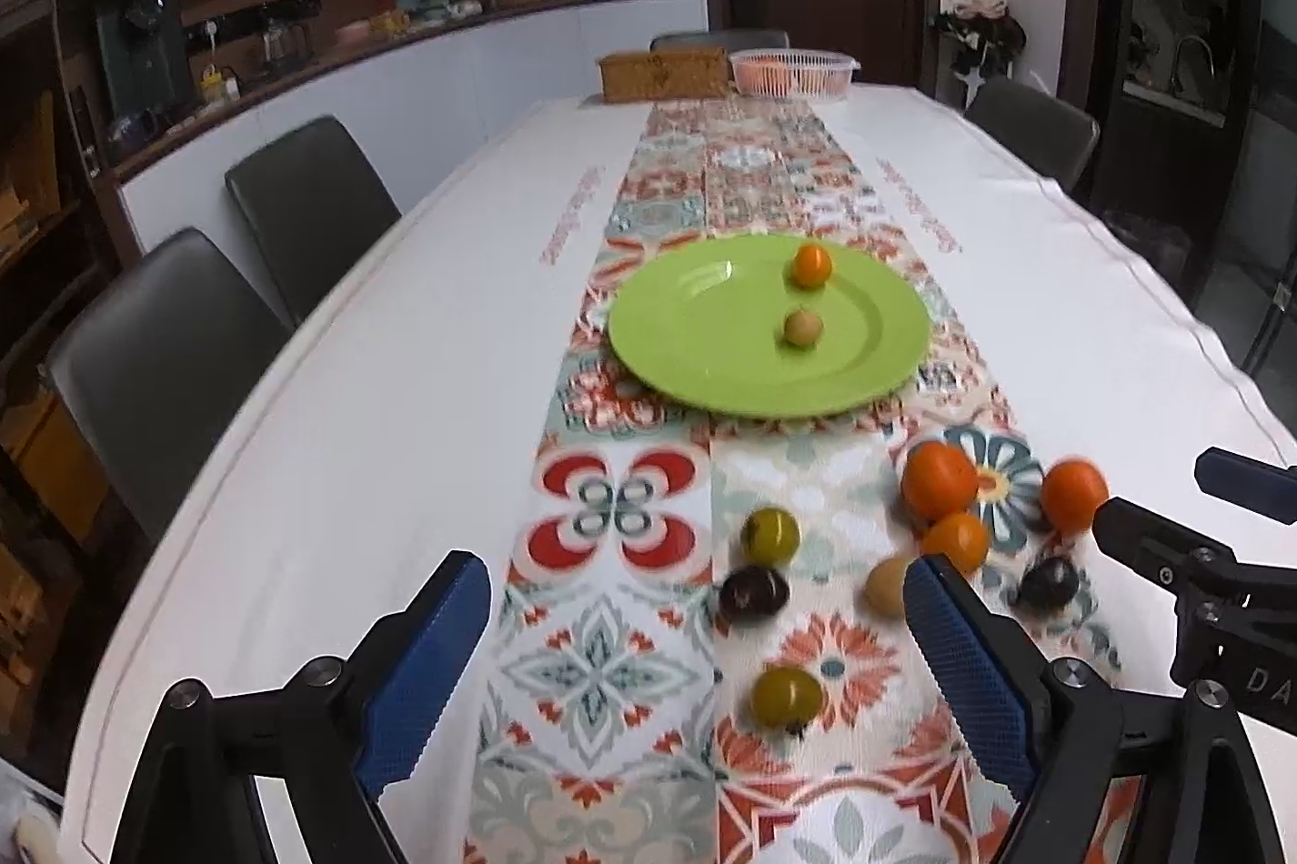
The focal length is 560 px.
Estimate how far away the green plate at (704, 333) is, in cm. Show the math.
Real size ≈ 21.5 cm
Edges: (607, 319), (930, 334)
Size in pixels = √((930 - 607)² + (334 - 319)²) = 323 px
Depth = focal length × real size / size in pixels = 560 × 21.5 / 323 = 37.3 cm
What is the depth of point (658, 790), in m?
0.176
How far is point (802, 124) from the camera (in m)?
0.810
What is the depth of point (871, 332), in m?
0.365
